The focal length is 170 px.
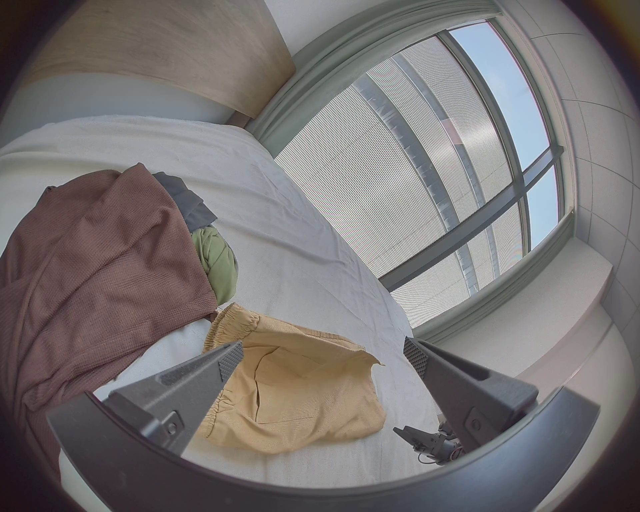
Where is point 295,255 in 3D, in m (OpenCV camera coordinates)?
(-0.073, -0.005, 0.521)

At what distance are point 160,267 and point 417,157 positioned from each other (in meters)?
1.42

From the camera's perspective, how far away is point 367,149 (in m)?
1.01

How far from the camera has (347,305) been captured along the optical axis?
609 mm

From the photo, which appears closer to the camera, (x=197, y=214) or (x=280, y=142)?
(x=197, y=214)

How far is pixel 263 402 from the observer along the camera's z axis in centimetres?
16.6

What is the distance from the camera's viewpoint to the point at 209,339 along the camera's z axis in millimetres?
149

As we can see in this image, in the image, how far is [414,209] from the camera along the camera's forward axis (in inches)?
47.18

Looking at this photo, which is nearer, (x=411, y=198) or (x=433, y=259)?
(x=411, y=198)

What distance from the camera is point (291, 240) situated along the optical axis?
554mm

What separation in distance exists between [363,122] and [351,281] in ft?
3.27

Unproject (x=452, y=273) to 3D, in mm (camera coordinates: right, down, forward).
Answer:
(1222, 151, 1347)

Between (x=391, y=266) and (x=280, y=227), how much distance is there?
1213mm

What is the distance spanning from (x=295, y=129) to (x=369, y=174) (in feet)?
1.85

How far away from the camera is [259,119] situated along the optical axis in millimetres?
823

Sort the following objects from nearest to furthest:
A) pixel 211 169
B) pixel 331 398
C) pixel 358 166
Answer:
pixel 331 398 → pixel 211 169 → pixel 358 166

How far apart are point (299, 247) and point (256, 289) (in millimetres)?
258

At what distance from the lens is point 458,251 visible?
4.079ft

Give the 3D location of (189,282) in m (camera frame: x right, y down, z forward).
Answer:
(-0.170, 0.034, 0.192)

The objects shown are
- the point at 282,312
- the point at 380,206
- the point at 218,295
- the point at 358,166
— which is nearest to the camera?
the point at 218,295

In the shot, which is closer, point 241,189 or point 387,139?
point 241,189

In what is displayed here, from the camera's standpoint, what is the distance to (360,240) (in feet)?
4.38

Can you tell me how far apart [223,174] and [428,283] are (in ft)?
5.54
